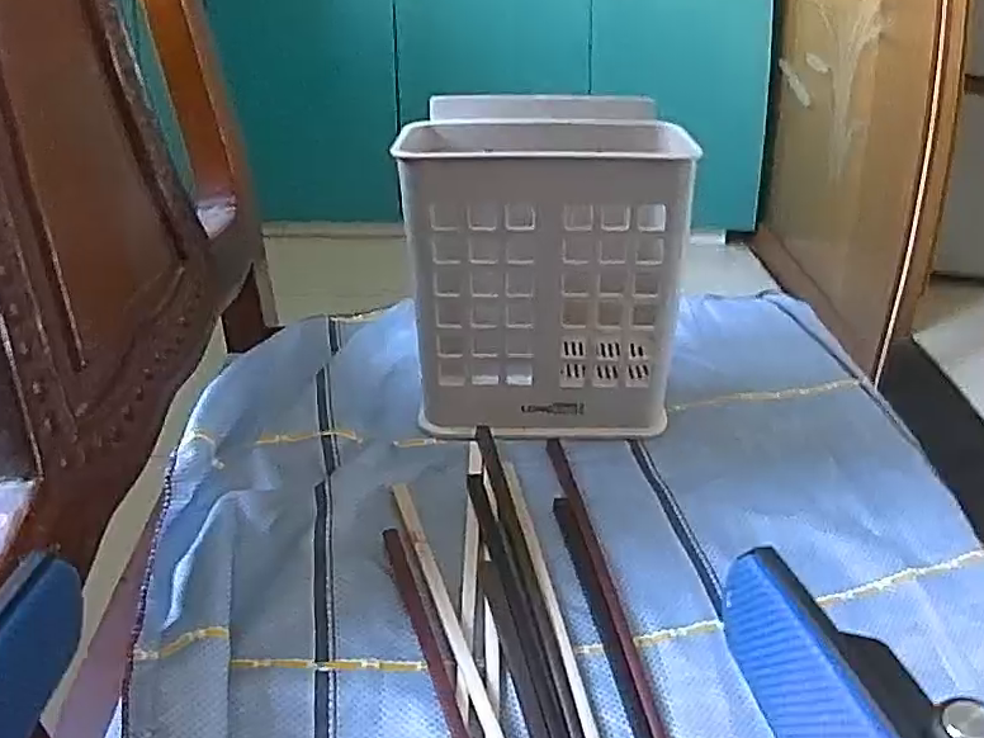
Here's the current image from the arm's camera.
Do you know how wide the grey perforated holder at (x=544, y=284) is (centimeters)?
Approximately 13.1 cm

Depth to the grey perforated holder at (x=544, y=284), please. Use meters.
Approximately 0.365 m

